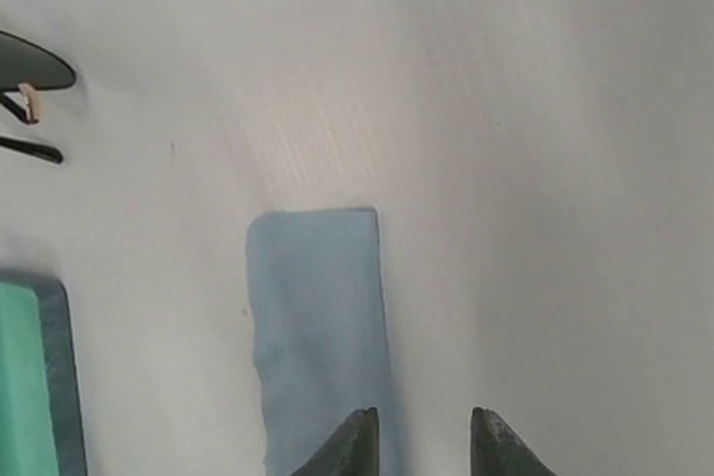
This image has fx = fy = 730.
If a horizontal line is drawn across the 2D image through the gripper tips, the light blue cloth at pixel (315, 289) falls above it.
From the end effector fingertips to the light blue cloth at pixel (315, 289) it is 145 mm.
